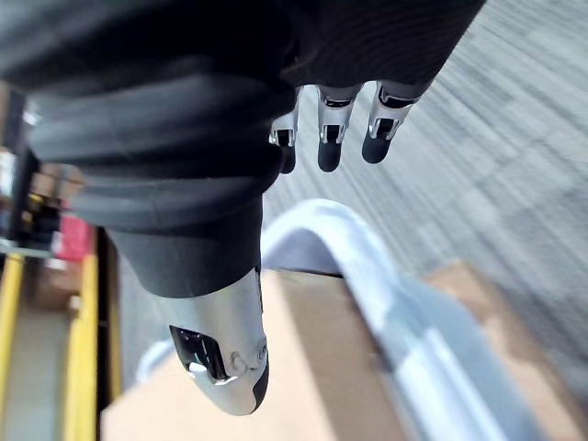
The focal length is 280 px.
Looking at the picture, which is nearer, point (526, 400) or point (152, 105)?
point (152, 105)

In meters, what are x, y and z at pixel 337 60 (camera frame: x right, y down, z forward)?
(0.012, -0.041, 0.067)

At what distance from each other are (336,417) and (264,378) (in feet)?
0.192

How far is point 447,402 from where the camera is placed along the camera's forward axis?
12.9 centimetres

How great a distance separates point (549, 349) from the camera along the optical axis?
1.473 feet

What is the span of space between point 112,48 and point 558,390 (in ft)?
1.929

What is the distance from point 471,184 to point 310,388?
0.617 m

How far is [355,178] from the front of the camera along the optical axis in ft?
2.609

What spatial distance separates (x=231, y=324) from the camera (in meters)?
0.067

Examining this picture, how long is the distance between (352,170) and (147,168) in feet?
2.649

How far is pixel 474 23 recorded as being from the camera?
64.5 centimetres

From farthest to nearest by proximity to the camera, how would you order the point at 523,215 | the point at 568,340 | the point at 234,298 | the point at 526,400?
the point at 523,215, the point at 568,340, the point at 526,400, the point at 234,298

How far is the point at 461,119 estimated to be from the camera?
62.3 centimetres

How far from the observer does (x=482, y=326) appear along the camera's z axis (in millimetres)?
378

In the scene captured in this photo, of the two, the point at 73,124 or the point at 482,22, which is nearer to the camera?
the point at 73,124

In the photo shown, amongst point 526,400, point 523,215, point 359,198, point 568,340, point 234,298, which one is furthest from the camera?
point 359,198

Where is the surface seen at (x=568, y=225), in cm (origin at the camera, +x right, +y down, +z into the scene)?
(47.6, -0.8, 46.7)

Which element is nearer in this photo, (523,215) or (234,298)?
(234,298)

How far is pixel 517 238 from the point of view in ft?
1.679

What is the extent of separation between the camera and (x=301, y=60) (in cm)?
6.1

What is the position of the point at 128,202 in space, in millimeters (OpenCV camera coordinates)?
(-28, -5, 50)

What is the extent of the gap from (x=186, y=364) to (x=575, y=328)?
2.022ft

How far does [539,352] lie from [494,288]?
0.117m
